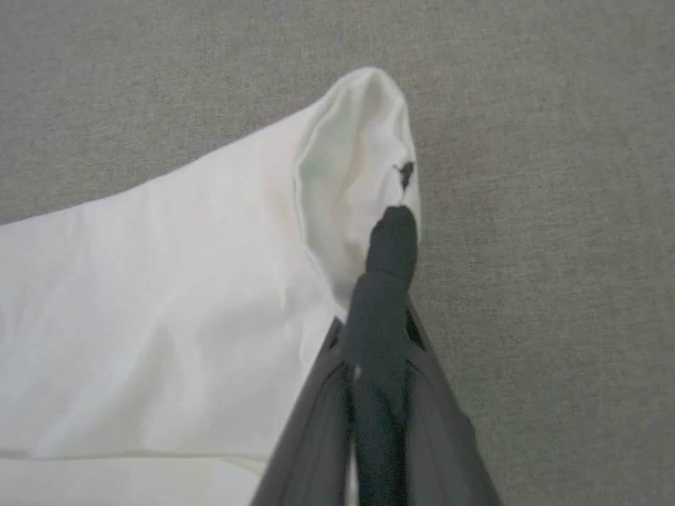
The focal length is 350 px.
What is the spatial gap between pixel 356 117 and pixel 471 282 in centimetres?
8.3

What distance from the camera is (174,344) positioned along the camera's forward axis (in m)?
0.144

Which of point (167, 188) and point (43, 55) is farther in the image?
point (43, 55)

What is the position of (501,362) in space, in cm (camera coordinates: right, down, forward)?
(6.5, 4.4, 13.1)

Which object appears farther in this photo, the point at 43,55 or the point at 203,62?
the point at 43,55

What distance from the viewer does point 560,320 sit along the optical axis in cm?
12.8

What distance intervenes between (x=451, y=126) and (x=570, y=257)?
0.077m

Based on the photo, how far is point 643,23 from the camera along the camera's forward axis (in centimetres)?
14.6

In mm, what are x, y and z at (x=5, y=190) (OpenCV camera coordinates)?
(-176, -34, 196)

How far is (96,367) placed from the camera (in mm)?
152

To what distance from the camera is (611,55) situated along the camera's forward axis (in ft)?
0.477

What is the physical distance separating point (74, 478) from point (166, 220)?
0.111 meters

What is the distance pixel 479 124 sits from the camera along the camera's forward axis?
150 mm

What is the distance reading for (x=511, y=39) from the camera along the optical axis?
0.513ft

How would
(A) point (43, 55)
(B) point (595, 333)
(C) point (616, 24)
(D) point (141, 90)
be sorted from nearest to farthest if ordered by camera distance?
(B) point (595, 333) < (C) point (616, 24) < (D) point (141, 90) < (A) point (43, 55)

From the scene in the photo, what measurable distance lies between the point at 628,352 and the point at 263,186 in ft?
0.529

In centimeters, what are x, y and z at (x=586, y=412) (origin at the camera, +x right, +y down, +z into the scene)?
(9.5, 6.1, 12.2)

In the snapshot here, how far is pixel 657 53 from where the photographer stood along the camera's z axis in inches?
5.56

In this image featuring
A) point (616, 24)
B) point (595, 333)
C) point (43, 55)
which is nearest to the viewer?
point (595, 333)

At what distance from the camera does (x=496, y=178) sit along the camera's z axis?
14.3 cm

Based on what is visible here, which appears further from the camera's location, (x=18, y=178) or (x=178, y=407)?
(x=18, y=178)

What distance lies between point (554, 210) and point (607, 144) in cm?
4.0
